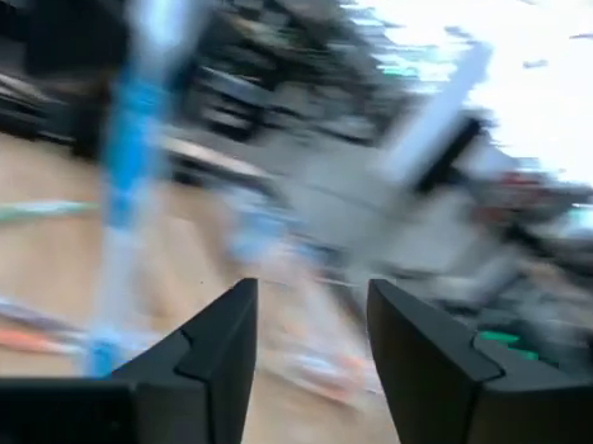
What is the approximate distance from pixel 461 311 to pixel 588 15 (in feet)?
9.646

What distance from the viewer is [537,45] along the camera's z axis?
4048 millimetres

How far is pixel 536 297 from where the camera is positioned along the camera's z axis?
3083 millimetres

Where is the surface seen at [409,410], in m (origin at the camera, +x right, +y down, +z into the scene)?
(0.022, 0.037, 0.081)

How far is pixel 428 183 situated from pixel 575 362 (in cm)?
236.6

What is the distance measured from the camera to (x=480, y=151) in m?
4.359

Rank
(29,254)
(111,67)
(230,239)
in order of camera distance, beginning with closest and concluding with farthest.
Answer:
(111,67)
(29,254)
(230,239)

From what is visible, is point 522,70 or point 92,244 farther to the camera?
point 522,70

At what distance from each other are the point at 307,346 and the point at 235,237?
184 mm

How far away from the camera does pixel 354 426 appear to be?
1.468ft

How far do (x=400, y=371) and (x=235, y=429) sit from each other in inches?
1.37

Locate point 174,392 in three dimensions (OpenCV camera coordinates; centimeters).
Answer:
(-1.4, 1.9, 4.5)

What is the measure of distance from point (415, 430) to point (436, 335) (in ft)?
0.066

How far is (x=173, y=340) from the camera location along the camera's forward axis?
0.070 m

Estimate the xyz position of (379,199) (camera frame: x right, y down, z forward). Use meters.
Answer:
(0.934, -0.254, 4.779)

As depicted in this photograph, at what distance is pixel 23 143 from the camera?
497 mm

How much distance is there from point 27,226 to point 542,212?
377.0 centimetres

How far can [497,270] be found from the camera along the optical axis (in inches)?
136.93

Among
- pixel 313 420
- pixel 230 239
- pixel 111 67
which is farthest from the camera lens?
pixel 230 239

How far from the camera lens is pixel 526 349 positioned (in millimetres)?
2683

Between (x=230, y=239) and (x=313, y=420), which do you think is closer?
(x=313, y=420)

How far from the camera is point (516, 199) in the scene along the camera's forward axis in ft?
11.422
